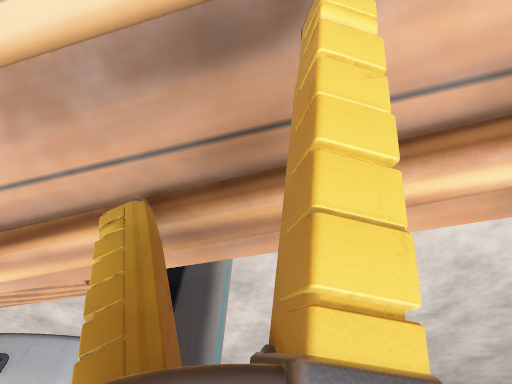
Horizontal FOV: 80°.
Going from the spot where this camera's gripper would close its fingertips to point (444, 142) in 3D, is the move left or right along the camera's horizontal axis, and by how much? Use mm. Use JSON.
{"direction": "right", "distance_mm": 84}

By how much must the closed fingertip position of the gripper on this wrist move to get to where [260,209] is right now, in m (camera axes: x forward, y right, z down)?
(0.016, -0.003, 0.014)

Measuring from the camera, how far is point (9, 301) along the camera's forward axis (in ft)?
5.832

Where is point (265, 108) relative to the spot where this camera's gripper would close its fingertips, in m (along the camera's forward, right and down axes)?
(0.013, -0.001, -0.038)

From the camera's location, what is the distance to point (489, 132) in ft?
0.463

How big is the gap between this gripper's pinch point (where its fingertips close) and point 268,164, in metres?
0.036

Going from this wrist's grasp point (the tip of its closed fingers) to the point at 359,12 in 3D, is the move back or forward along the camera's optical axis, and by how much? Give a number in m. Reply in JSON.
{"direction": "back", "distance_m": 0.061}

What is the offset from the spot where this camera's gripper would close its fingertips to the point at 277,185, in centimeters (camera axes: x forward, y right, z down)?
(1.6, 0.6, 0.1)

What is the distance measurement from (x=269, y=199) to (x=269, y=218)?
0.038 ft

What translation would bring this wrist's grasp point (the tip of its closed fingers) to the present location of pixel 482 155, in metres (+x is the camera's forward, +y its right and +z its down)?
(-0.006, 0.096, -0.012)

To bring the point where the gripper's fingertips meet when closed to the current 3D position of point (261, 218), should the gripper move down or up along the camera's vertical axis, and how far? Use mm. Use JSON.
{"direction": "down", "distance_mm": 19}

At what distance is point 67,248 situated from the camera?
0.597 ft

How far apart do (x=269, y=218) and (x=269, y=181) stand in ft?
0.065

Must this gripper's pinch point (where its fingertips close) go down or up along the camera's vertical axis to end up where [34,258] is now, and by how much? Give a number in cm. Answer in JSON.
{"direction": "down", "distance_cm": 4.6}

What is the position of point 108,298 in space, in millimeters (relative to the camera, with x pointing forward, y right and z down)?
(99, -48, 35)

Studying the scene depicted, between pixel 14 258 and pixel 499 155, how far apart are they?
271 millimetres

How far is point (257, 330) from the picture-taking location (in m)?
1.996

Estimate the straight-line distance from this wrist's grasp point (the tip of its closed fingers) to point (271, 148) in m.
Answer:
0.034

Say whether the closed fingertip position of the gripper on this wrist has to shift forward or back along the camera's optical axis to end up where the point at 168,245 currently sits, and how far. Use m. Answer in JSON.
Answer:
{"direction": "forward", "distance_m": 0.036}

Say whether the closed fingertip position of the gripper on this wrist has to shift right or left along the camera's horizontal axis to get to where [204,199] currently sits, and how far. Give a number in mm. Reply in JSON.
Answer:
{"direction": "left", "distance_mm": 34}
